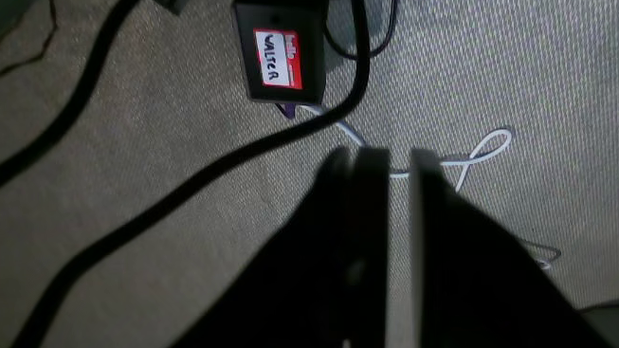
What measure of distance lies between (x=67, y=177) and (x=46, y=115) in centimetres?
12.9

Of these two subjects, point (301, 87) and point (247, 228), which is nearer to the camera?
point (301, 87)

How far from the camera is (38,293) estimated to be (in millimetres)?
1192

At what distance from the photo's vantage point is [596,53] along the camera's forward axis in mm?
639

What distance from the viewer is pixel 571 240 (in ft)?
2.910

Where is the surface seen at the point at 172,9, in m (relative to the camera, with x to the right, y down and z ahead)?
(-0.154, -0.189, 0.668)

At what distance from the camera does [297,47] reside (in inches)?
23.77

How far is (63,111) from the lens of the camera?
32.15 inches

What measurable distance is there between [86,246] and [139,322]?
11.54 inches

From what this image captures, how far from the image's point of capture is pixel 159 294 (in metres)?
1.152

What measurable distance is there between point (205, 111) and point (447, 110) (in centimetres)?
34.5

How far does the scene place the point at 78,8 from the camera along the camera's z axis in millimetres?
698

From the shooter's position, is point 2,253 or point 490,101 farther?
point 2,253

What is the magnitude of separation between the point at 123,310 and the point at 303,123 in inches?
28.04

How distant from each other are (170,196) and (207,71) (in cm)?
27.3

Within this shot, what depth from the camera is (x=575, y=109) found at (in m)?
0.701

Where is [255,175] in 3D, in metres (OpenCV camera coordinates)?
(-0.083, 0.006, 0.868)

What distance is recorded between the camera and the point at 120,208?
959mm

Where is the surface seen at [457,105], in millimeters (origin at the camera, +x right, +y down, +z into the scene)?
(209, -96, 724)

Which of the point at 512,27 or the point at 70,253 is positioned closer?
the point at 512,27

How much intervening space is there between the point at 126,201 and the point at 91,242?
0.159 m
